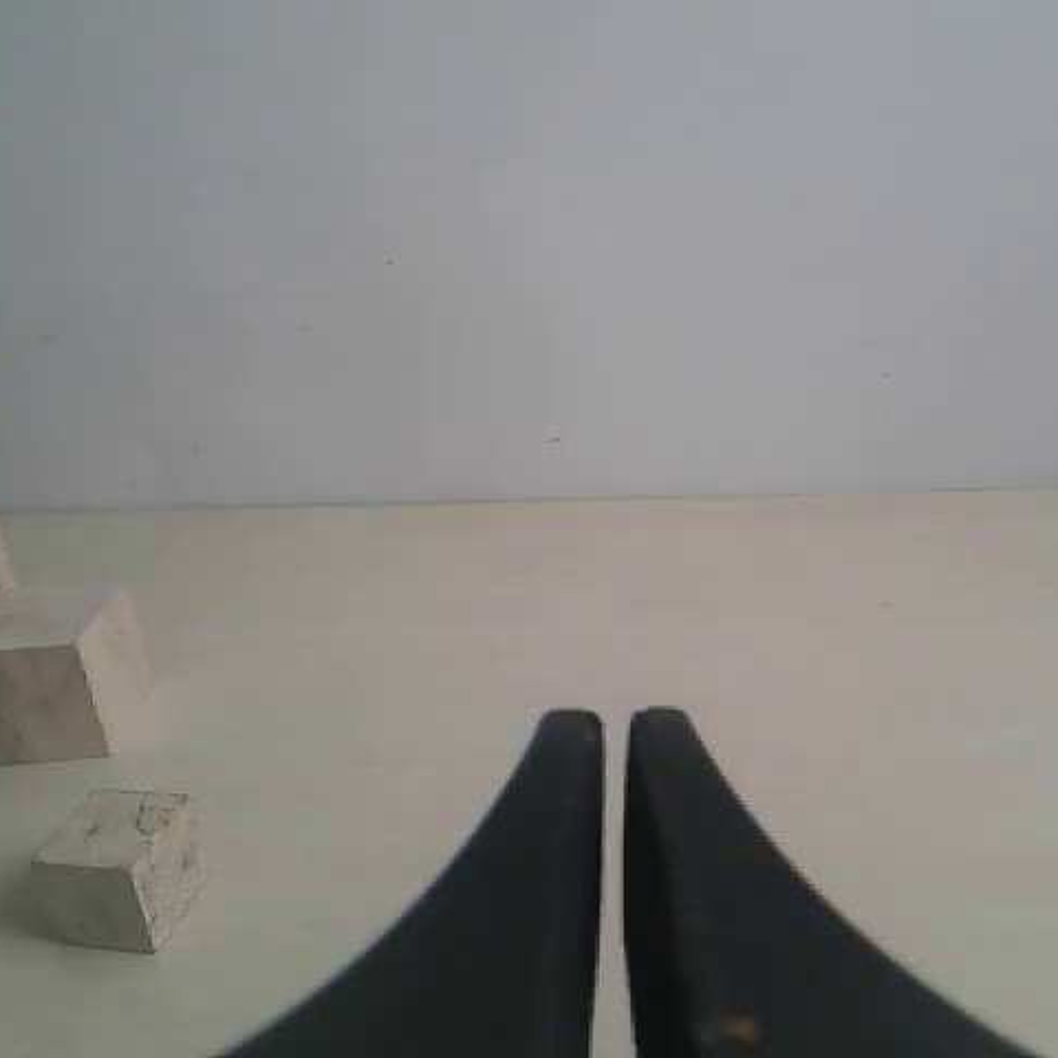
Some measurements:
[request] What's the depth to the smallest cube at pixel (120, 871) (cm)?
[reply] The smallest cube at pixel (120, 871) sits about 36.9 centimetres away.
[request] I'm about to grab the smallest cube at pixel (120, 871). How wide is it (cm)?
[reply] The smallest cube at pixel (120, 871): about 5.7 centimetres.
